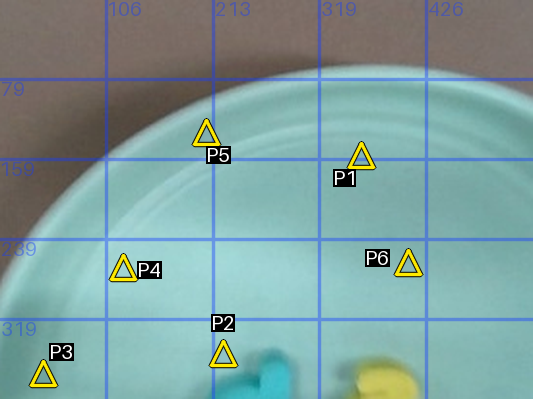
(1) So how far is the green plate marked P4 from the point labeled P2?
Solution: 4.0 centimeters
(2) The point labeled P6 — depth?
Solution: 21.0 centimeters
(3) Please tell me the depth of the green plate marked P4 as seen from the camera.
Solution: 20.0 centimeters
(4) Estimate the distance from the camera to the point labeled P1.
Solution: 19.5 centimeters
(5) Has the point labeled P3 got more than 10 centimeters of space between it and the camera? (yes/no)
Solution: yes
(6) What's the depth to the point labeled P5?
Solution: 18.2 centimeters
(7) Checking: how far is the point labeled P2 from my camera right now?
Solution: 21.5 centimeters
